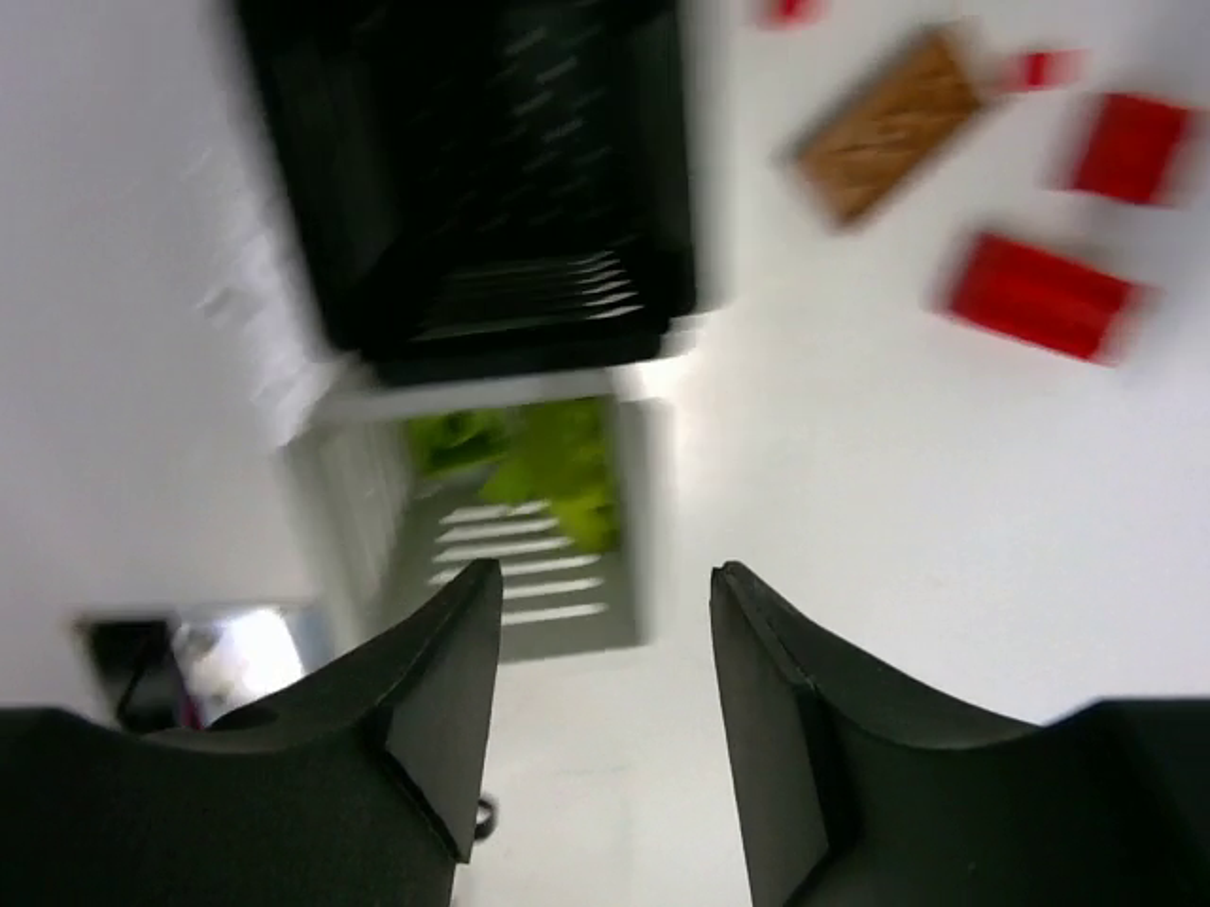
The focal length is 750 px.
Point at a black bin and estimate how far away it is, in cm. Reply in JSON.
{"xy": [484, 171], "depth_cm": 23.4}
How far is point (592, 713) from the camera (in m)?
0.347
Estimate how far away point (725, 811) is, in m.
0.387
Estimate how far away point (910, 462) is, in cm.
29.9
